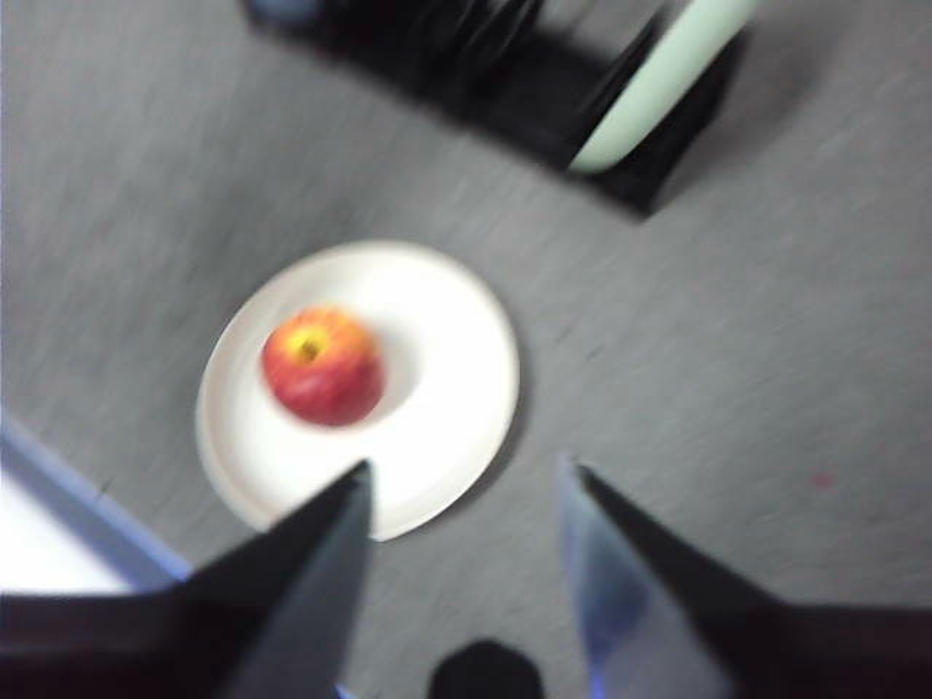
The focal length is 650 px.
> 4 cm of clearance, enough for the apple? Return a boolean.
False
> Order the apple and the rack by distance to the camera: which is closest?
The apple
